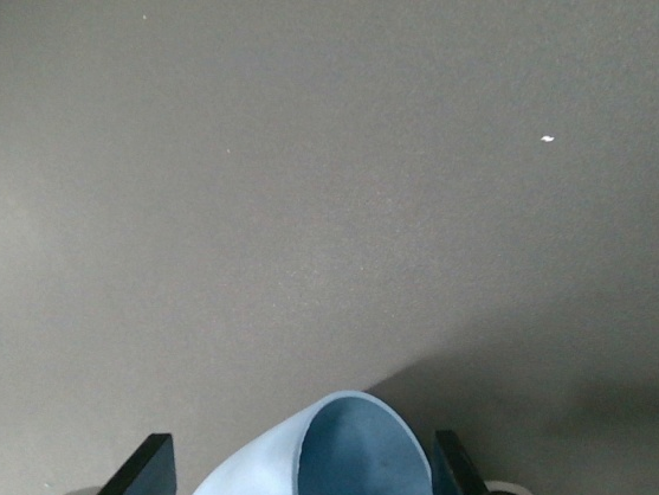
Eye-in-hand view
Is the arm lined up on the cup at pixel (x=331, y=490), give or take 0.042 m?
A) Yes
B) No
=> A
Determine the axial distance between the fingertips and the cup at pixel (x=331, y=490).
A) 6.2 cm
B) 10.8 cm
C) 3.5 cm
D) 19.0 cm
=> C
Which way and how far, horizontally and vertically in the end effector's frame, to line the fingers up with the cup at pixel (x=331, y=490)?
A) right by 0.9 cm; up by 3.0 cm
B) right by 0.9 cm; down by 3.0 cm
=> B
